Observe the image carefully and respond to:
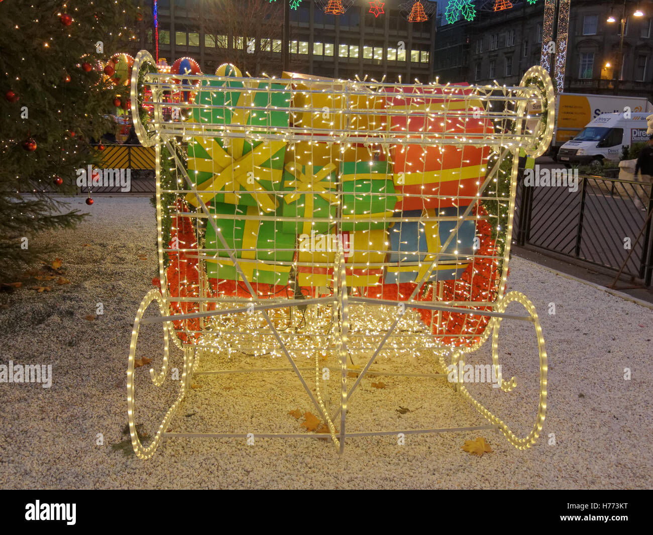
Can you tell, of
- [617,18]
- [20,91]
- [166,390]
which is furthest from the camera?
[617,18]

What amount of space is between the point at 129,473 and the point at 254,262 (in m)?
1.20

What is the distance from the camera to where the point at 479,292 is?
11.0ft

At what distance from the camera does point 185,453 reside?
2836mm

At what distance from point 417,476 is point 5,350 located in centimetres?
311

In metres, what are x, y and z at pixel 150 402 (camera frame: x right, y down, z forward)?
(-1.07, 0.82, 3.38)

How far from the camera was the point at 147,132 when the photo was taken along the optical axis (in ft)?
8.58

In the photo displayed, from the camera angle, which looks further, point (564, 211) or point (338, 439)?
point (564, 211)

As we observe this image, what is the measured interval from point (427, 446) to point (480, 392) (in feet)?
2.75

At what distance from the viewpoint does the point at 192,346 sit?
336 centimetres

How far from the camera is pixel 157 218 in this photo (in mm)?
2922

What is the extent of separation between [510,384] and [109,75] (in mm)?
4947

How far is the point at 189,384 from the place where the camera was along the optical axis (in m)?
3.53

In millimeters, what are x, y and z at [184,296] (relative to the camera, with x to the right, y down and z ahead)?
(-878, 180, 3432)

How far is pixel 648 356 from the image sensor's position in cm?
428

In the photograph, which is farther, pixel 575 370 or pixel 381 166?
pixel 575 370

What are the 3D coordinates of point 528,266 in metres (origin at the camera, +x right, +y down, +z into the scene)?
(2.64, -0.01, 7.27)

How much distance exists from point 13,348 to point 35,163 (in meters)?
1.83

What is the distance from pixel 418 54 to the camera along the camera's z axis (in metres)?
57.4

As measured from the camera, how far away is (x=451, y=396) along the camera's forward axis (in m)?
3.57

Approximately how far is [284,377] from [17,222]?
3041 mm

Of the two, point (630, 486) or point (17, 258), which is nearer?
point (630, 486)

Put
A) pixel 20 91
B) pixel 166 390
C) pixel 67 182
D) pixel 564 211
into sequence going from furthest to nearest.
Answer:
pixel 564 211 > pixel 67 182 > pixel 20 91 > pixel 166 390
